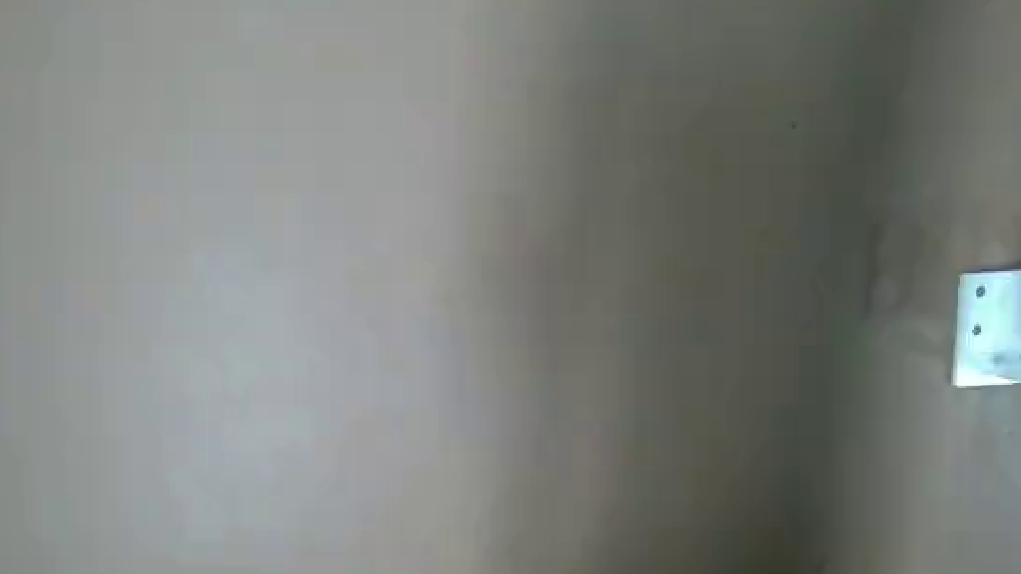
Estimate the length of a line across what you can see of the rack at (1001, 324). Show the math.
Actual size ≈ 10.2 cm
Edges: (996, 269), (996, 385)
Size in the image = 385 - 269 = 116 px
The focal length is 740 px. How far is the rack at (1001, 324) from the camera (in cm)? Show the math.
Depth = focal length * actual size / size in the image = 740 * 10.2 / 116 = 65.1 cm
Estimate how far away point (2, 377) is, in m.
0.603
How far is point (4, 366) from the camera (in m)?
0.601
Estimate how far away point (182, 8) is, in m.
0.549
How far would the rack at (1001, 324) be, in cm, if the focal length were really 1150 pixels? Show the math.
Depth = focal length * actual size / size in the image = 1150 * 10.2 / 116 = 101.1 cm
